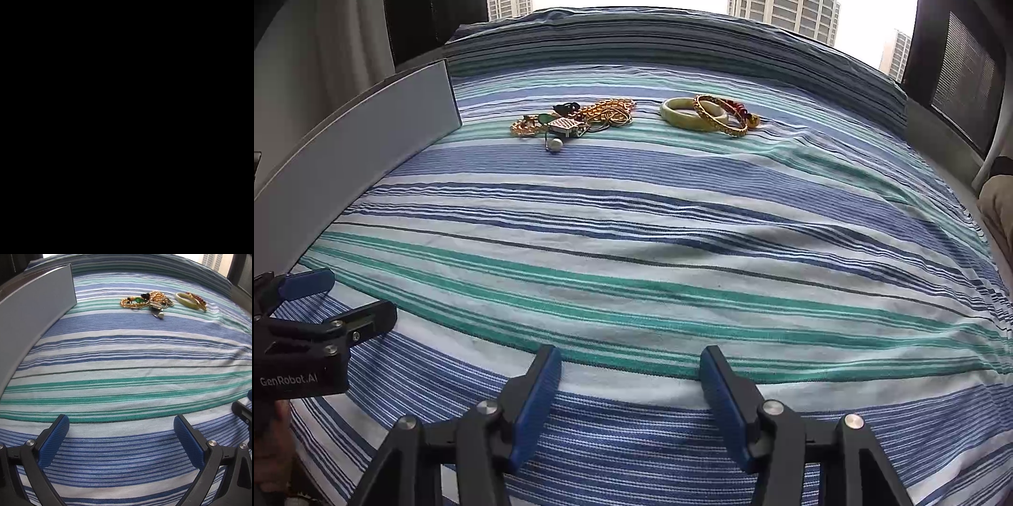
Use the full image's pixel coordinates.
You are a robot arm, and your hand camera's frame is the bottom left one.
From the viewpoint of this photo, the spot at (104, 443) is 10 centimetres away.
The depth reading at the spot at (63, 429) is 9 centimetres.
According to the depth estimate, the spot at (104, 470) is 9 centimetres from the camera.
